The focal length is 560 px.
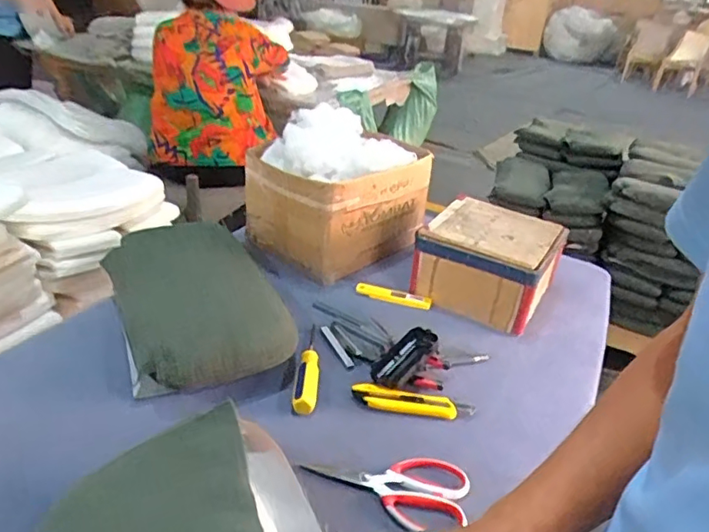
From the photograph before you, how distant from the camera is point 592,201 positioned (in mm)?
2227

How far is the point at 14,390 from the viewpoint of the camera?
0.71 metres

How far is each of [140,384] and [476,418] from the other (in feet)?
1.45

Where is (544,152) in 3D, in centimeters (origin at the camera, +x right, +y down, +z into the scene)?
(83.8, -49.9, 245.2)

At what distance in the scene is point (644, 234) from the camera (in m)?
2.03

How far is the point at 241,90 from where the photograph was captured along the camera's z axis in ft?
6.51

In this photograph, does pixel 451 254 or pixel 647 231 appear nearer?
pixel 451 254

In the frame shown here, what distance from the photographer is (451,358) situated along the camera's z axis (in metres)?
0.83

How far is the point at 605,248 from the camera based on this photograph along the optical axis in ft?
6.75

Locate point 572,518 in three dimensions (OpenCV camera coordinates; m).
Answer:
(0.139, 0.162, 0.356)

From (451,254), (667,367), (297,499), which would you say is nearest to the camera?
(667,367)

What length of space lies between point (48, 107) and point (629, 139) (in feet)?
8.64

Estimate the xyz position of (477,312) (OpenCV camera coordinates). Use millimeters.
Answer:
(210, 79, 948)

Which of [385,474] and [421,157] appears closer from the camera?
[385,474]

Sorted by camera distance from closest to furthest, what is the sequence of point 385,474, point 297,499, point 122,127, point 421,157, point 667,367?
1. point 667,367
2. point 297,499
3. point 385,474
4. point 421,157
5. point 122,127

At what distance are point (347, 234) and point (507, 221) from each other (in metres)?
0.30

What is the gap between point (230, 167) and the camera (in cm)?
213.7

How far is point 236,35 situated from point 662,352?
172.7cm

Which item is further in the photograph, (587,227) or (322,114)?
(587,227)

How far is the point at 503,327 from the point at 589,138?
1.98 meters

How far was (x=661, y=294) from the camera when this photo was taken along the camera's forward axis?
2.06 m

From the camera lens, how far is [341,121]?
3.493ft

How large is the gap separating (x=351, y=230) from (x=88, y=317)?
455 mm
